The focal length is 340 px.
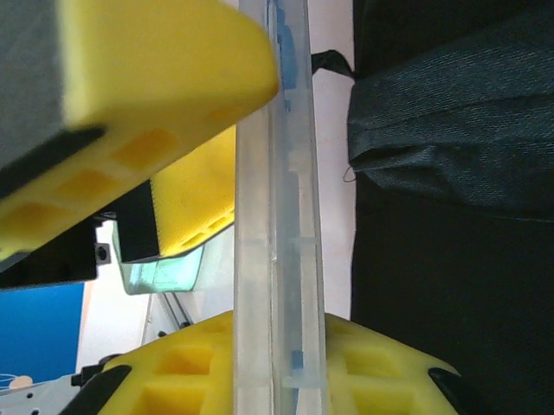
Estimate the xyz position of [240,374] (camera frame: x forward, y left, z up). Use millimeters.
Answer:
(59, 6, -30)

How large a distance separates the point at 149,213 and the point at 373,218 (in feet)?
0.376

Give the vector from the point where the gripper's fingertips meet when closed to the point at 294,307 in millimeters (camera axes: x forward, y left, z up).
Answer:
(-30, -2, 15)

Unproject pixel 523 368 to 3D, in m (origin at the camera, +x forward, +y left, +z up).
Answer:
(0.124, -0.092, -0.060)

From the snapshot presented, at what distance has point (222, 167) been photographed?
0.129 m

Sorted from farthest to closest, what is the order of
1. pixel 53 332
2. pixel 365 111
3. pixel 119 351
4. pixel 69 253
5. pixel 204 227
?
pixel 119 351 → pixel 53 332 → pixel 365 111 → pixel 204 227 → pixel 69 253

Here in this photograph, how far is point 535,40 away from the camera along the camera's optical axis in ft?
0.315

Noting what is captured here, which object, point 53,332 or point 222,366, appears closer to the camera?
point 222,366

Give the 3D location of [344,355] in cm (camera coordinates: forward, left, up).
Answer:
(6.9, -1.4, -3.1)

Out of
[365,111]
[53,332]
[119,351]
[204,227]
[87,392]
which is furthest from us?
[119,351]

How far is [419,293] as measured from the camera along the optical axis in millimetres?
159

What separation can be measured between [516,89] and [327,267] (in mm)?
186

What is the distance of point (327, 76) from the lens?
28.0cm

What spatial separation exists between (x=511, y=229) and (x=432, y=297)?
47mm

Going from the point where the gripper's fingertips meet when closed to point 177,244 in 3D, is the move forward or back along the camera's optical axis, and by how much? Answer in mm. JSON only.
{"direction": "forward", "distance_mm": 36}

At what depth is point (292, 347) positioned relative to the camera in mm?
61

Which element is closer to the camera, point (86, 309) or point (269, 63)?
point (269, 63)

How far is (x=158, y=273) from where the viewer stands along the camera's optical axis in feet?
1.497

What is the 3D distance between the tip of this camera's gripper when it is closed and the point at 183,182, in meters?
0.068

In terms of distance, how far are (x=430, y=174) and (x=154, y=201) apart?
0.119m

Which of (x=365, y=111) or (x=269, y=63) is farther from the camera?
(x=365, y=111)

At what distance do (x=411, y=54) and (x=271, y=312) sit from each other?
0.129 meters

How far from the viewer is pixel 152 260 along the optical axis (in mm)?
137

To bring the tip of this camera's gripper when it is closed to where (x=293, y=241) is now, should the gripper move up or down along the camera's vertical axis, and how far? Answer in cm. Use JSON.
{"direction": "up", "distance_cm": 2.7}

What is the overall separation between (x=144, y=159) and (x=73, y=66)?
2.0cm

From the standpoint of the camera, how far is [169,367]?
6.7 cm

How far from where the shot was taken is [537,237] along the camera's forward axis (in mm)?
119
